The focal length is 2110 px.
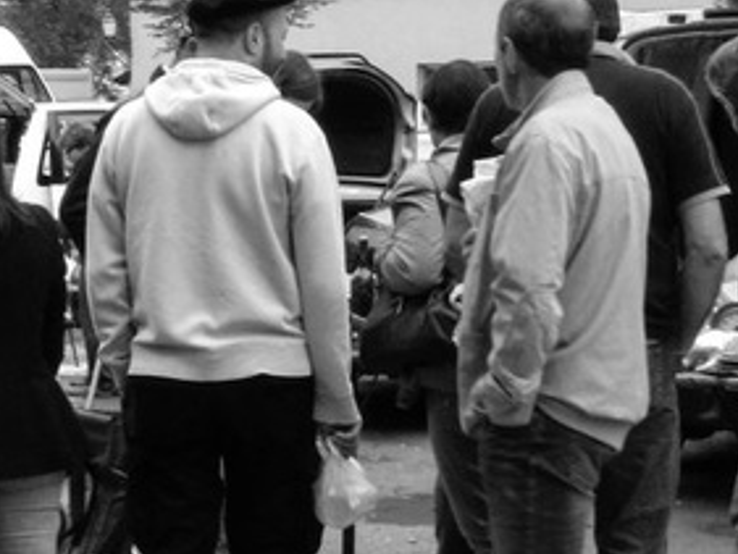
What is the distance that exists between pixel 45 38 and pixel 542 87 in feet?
114

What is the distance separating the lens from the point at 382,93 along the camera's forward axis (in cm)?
1202

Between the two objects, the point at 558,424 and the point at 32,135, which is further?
the point at 32,135

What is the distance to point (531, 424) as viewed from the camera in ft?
14.7

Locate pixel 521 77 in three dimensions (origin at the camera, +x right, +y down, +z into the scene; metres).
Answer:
(0.33, -0.43, 4.64)

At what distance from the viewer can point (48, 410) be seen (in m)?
4.81

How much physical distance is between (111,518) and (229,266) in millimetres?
989

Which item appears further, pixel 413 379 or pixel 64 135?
pixel 64 135

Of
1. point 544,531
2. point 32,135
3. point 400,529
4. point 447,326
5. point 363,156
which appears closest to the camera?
point 544,531

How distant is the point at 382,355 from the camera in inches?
237

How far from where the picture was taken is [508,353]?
4.39 metres

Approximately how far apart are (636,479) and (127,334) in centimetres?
129

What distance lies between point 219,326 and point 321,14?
1156 inches

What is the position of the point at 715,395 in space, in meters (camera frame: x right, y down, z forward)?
(1.39, 0.48, 8.55)

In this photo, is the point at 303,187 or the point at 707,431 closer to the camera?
the point at 303,187

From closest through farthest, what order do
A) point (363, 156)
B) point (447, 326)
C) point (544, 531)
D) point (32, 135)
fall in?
point (544, 531)
point (447, 326)
point (363, 156)
point (32, 135)

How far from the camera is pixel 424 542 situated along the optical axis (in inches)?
330

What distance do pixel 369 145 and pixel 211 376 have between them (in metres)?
7.21

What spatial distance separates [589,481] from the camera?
4536 millimetres

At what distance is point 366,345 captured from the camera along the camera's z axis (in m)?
6.03

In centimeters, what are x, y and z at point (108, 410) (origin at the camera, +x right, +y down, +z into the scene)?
(-76, 39, 615)

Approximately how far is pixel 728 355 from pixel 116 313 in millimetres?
3943

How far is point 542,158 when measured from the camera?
4395mm
